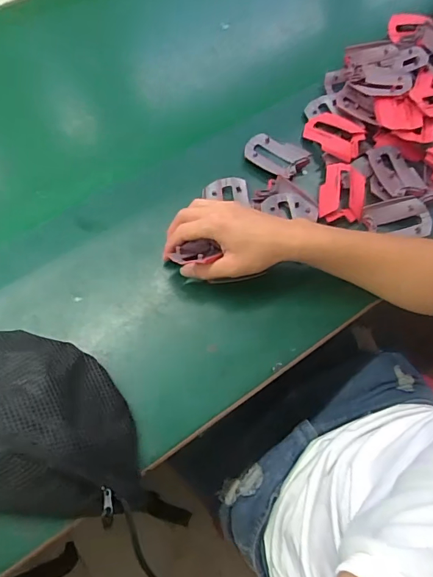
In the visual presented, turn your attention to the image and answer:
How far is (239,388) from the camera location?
1.554 ft

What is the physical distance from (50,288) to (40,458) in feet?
0.640

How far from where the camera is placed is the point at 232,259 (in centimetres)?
45.4

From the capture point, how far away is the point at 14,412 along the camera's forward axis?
0.375 m

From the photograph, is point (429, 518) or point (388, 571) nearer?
point (388, 571)

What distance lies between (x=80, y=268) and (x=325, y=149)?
34.2cm

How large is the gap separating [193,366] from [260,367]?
74mm

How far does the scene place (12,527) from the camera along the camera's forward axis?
1.313 ft

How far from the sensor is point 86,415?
404 millimetres

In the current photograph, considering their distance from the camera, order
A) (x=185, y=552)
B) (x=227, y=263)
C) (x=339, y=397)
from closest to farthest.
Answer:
(x=227, y=263), (x=339, y=397), (x=185, y=552)

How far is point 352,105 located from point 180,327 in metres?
0.384

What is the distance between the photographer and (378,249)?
0.466m

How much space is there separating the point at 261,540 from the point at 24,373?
1.098 ft

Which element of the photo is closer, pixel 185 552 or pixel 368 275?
pixel 368 275

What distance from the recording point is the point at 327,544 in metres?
0.433

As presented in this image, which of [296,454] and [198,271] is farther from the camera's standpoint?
[296,454]

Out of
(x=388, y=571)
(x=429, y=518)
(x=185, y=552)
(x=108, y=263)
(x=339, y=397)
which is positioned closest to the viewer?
(x=388, y=571)

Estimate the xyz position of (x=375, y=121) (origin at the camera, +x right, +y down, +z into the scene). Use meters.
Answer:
(0.216, -0.228, 0.602)

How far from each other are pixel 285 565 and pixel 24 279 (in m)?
0.421

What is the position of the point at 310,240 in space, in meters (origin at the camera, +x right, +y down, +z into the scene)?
(0.097, -0.050, 0.457)

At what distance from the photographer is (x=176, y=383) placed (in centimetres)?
47.1

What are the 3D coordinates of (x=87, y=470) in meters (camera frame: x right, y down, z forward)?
(-0.111, 0.157, 0.381)

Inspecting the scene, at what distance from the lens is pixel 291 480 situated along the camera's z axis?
0.509 metres
